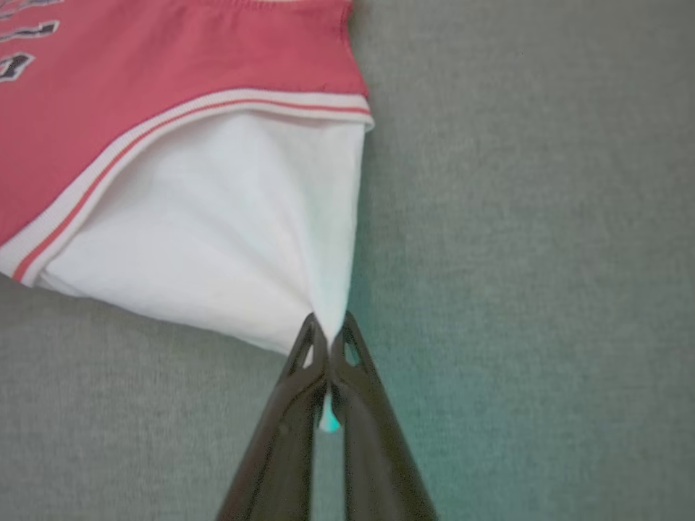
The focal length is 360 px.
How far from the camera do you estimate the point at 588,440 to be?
13.4 centimetres

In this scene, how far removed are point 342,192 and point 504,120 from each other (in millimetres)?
91

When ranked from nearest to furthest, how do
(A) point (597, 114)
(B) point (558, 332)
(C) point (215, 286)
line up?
(C) point (215, 286) < (B) point (558, 332) < (A) point (597, 114)

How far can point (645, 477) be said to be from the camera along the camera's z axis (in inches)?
5.06

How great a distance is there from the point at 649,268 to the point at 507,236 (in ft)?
0.18

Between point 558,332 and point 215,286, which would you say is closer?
point 215,286

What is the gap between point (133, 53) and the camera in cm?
15.9

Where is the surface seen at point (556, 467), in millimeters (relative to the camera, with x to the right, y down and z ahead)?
(79, 78, 133)

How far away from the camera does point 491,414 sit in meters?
0.14

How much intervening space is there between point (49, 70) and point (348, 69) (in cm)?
13.8

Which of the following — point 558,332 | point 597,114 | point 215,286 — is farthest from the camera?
point 597,114

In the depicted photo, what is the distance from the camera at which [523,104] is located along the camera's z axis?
17.2 centimetres

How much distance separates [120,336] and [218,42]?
5.54 inches

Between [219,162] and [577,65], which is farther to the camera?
[577,65]

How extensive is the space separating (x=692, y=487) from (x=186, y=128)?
23.5 centimetres

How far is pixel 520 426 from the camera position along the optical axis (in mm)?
137

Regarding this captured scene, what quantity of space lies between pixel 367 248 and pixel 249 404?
0.08 metres

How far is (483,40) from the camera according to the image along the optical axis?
185mm

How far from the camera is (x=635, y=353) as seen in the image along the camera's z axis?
0.459 ft

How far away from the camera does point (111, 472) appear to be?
5.77 inches

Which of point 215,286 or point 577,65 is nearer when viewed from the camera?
point 215,286

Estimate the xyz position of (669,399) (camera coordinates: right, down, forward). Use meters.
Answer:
(0.122, 0.052, 0.135)

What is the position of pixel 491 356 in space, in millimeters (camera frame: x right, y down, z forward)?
(57, 39, 144)
